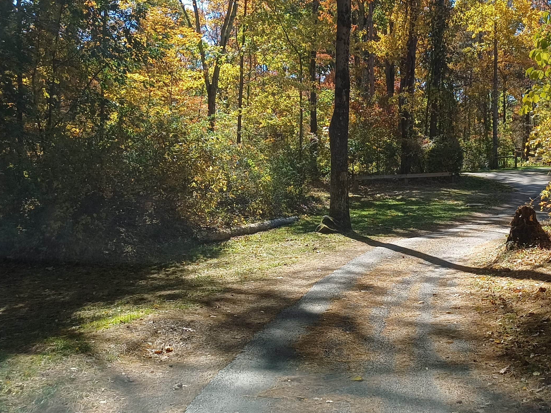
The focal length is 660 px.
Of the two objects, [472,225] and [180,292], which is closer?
[180,292]

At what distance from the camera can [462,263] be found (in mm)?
11435

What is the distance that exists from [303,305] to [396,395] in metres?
3.17

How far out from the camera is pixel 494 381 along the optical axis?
571 centimetres

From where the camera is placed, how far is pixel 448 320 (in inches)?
305

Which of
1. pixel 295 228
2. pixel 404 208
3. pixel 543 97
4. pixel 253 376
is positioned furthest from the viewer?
pixel 404 208

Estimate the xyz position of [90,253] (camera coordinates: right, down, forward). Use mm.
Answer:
(-3375, 858, 12718)

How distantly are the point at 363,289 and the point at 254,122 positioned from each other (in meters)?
18.3

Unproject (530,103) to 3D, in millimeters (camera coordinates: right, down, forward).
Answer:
(2036, -827, 5016)

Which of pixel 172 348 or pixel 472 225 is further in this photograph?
pixel 472 225

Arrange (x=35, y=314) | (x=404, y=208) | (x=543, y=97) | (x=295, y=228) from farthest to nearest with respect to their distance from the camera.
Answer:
1. (x=404, y=208)
2. (x=295, y=228)
3. (x=35, y=314)
4. (x=543, y=97)

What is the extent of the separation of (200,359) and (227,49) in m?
20.8

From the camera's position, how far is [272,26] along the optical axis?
25.0 m

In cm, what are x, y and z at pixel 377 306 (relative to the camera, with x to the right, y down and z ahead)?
(135, 130, 851)

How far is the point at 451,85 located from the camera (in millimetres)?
32812

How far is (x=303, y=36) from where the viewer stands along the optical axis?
80.9 feet

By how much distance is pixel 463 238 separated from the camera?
14811 millimetres

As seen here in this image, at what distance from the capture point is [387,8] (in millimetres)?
30695

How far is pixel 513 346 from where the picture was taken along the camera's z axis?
21.4 ft

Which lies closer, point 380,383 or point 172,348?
point 380,383

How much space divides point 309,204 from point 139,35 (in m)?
7.54

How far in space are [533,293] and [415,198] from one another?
15397 mm

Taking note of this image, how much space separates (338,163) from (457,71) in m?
30.3
